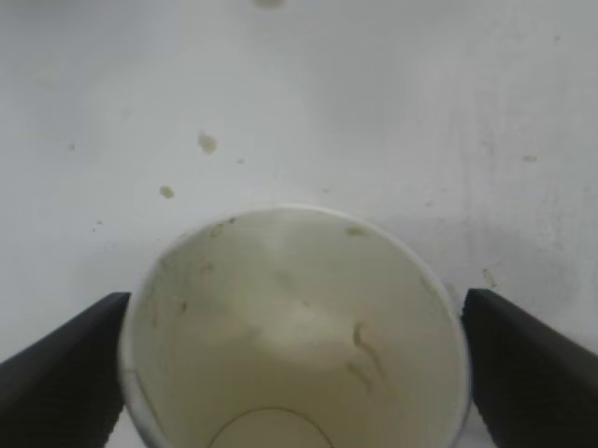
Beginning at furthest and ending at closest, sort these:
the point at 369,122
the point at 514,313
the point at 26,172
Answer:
the point at 26,172, the point at 369,122, the point at 514,313

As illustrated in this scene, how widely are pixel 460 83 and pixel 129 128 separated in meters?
0.103

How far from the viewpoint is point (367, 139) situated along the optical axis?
141 millimetres

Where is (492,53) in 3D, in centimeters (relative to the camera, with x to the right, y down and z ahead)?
(4.8, -4.0, 12.4)

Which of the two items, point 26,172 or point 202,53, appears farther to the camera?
point 26,172

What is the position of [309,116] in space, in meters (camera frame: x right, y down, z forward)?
(0.001, -0.028, 0.142)

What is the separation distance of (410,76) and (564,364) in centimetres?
8.0

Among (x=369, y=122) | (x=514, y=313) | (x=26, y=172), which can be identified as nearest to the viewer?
(x=514, y=313)

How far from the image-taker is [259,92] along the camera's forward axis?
0.467ft

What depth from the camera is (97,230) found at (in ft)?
0.604

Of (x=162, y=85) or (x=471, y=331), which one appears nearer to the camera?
(x=471, y=331)

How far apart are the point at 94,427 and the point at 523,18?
0.442 feet

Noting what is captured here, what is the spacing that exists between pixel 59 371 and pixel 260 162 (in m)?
0.085

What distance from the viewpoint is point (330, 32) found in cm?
13.0

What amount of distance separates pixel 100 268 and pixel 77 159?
4.8cm

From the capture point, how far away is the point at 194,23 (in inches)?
5.39

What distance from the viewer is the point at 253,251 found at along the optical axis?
0.127 meters

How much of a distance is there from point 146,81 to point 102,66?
1.5 cm

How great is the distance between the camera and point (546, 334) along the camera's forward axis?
0.316 ft

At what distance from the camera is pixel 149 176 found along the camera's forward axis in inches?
6.54

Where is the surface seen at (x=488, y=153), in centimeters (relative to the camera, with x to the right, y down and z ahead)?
(5.1, -1.6, 13.5)

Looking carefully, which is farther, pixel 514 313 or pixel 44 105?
pixel 44 105

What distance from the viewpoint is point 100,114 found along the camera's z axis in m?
0.159
